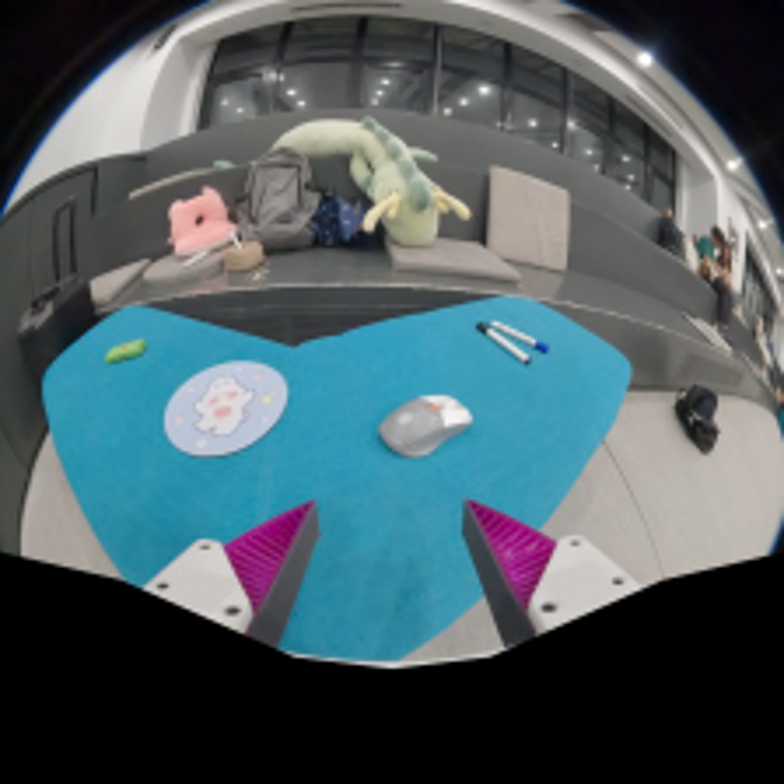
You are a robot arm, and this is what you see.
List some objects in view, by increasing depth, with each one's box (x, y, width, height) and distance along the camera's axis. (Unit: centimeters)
- gray computer mouse: [378, 396, 94, 62]; 35.1 cm
- round blue mouse pad: [164, 360, 123, 98]; 38.9 cm
- green dragon plush toy: [273, 116, 196, 129]; 89.7 cm
- gray backpack: [234, 147, 88, 105]; 95.2 cm
- pink plush toy: [168, 189, 66, 67]; 97.2 cm
- beige cushion: [385, 238, 137, 42]; 103.2 cm
- dark blue bag: [312, 196, 66, 49]; 104.5 cm
- beige cushion: [486, 168, 84, 102]; 117.8 cm

